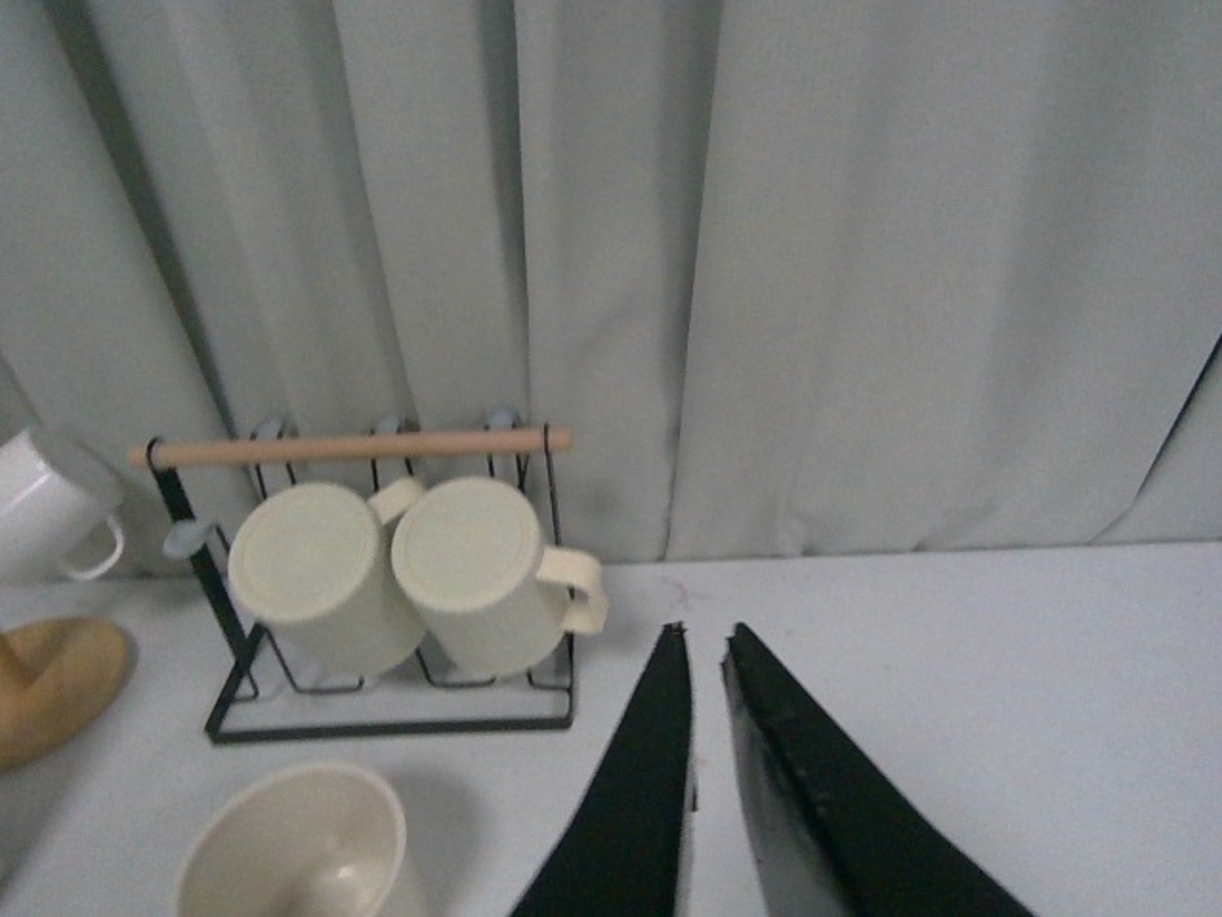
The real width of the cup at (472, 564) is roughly 0.069 meters.
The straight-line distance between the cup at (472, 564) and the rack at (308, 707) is 0.201 meters.
